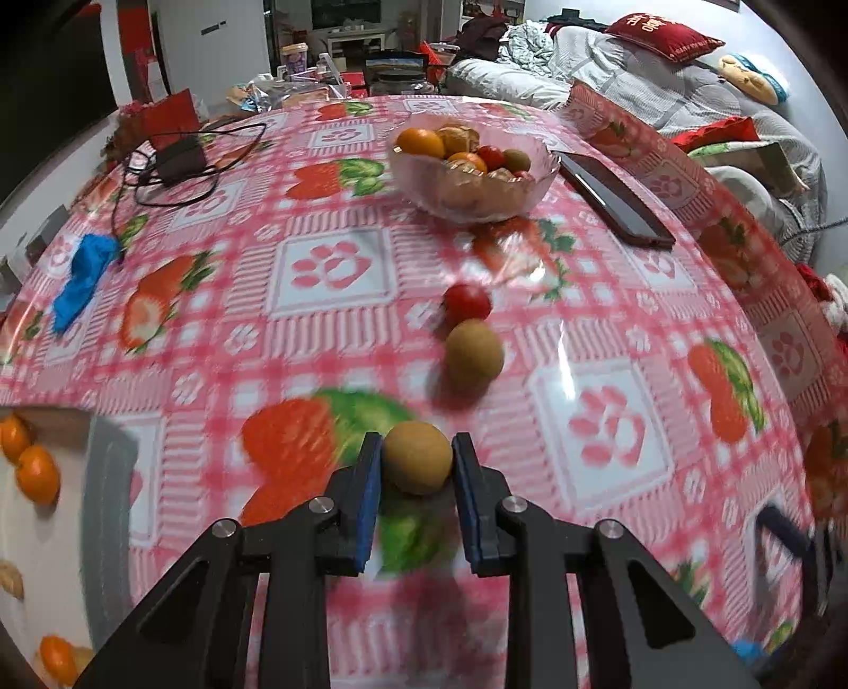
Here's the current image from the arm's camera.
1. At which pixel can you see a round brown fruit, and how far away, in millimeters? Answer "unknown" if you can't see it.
(418, 464), 99mm
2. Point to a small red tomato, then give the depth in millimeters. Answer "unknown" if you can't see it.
(467, 302), 146mm
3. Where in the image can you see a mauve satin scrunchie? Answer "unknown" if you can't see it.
unknown
